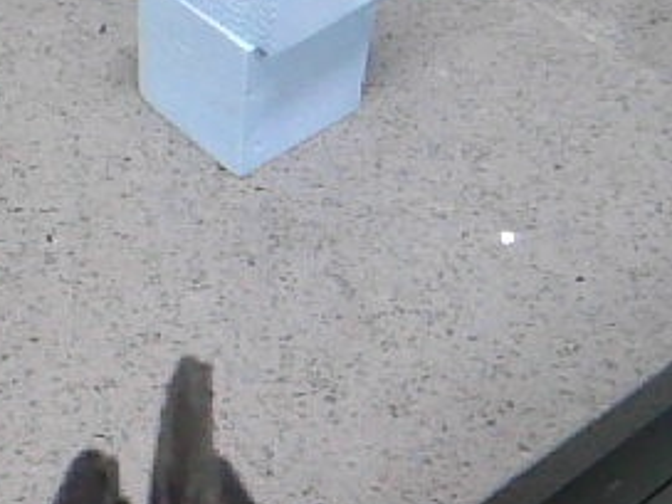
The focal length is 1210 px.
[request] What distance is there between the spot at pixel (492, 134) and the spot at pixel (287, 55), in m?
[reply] 0.093
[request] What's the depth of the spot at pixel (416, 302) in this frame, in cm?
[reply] 40.1
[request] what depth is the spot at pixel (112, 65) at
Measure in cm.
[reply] 46.7
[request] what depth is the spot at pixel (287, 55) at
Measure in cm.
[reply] 40.6
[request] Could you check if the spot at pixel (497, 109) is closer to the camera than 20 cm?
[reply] no
